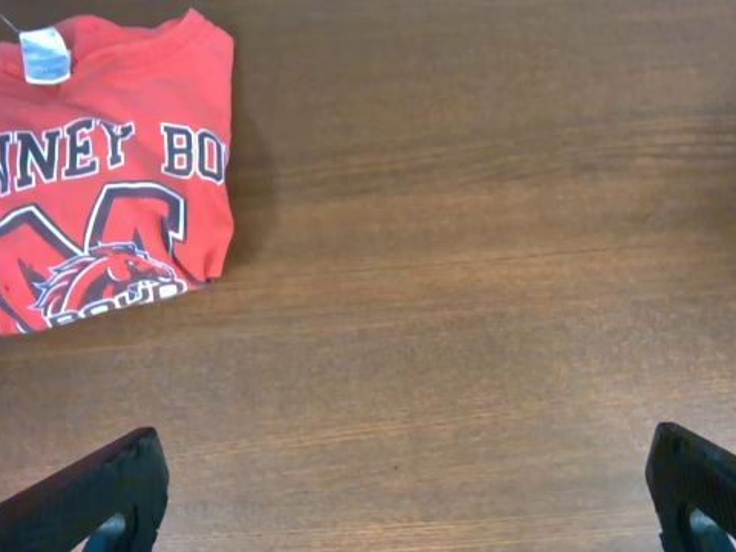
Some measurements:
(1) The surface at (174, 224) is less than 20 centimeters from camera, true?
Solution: no
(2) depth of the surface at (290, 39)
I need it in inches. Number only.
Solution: 16.5
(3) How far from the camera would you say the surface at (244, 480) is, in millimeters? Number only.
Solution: 307
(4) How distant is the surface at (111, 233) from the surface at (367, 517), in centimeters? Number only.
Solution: 22.7
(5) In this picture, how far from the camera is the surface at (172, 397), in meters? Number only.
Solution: 0.328
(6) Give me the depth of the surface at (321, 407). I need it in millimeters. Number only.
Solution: 318
